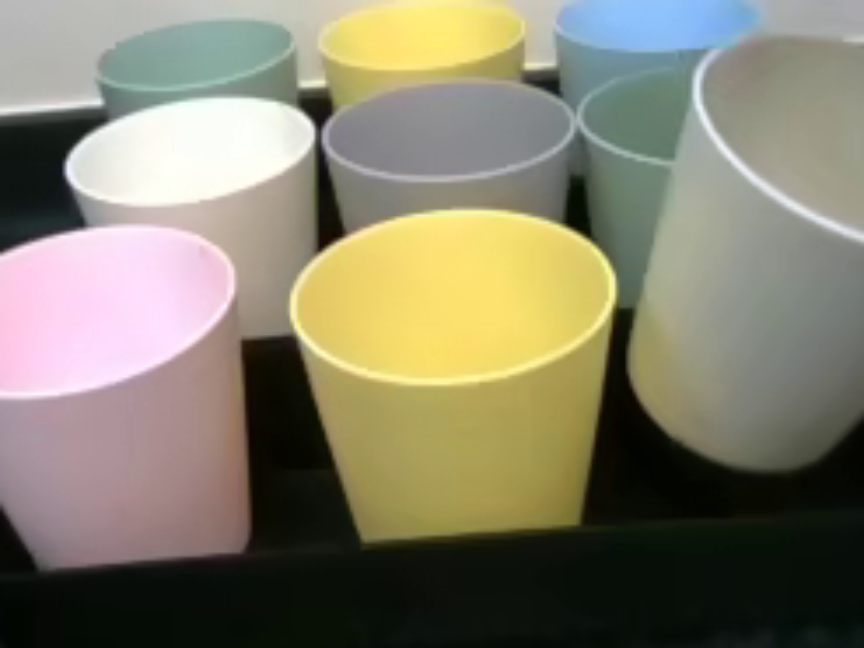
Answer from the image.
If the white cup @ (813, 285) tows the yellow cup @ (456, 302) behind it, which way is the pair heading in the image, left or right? right
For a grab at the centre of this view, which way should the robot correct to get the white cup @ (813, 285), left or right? right
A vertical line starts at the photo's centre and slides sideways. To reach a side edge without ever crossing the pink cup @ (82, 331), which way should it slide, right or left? right
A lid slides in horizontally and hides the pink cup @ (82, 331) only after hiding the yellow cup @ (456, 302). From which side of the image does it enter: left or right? right
